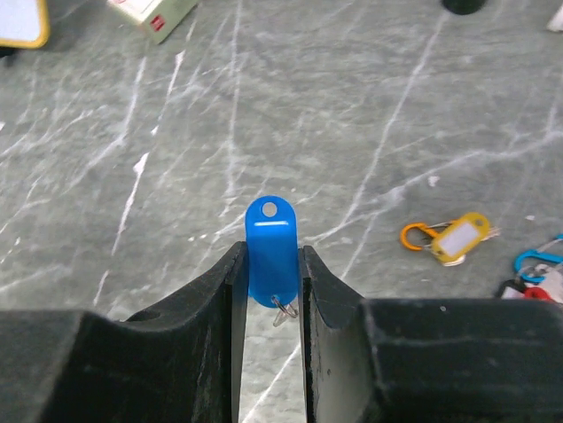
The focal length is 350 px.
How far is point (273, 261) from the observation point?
149 millimetres

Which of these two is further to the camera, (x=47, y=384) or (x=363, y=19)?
(x=363, y=19)

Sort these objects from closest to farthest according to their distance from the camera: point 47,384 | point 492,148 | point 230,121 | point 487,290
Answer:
point 47,384
point 487,290
point 492,148
point 230,121

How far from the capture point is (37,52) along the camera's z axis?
1.285 ft

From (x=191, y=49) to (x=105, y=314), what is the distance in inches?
10.54

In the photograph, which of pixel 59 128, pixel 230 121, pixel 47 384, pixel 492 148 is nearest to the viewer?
pixel 47 384

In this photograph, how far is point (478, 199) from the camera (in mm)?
273

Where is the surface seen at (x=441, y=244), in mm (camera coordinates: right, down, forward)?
(119, 24, 257)

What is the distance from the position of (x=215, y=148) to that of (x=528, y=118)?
27.1 centimetres

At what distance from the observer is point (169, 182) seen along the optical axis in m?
0.321

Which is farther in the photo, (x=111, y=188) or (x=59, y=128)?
(x=59, y=128)

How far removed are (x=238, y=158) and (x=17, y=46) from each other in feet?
0.896

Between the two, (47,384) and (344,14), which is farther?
(344,14)

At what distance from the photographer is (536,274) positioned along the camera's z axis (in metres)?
0.247

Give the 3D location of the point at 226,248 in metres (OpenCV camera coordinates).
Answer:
(-0.046, 0.031, 0.296)

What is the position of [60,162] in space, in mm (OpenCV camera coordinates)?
(-219, -48, 347)

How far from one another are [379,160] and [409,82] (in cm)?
8.2

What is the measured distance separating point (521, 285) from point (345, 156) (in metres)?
0.166

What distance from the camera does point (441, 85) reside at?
304 mm

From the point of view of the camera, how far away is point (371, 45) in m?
0.325

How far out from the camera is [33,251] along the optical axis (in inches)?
12.80

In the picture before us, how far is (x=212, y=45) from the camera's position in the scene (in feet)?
1.165

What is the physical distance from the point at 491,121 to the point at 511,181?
5.4cm
